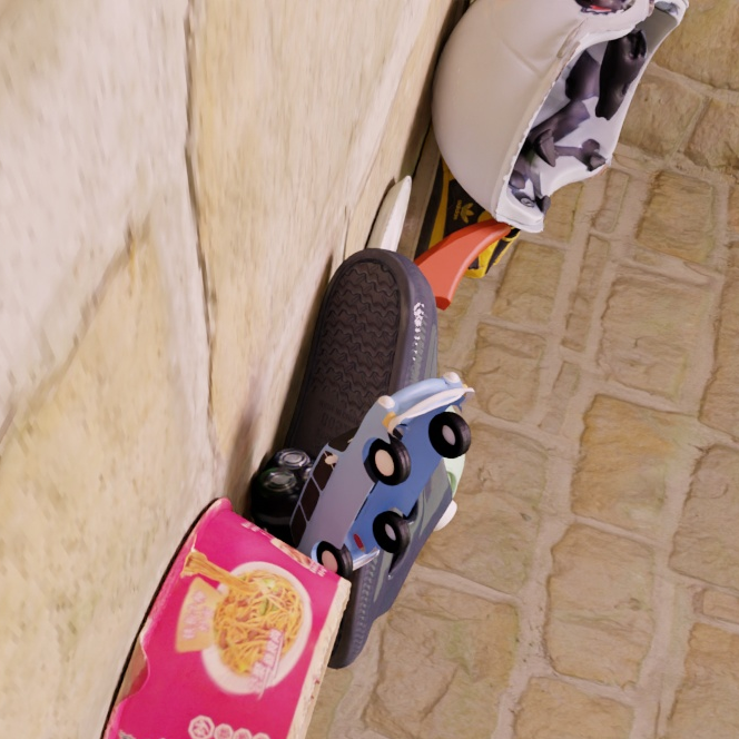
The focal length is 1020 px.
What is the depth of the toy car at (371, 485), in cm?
53.2
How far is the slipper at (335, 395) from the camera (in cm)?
66.1
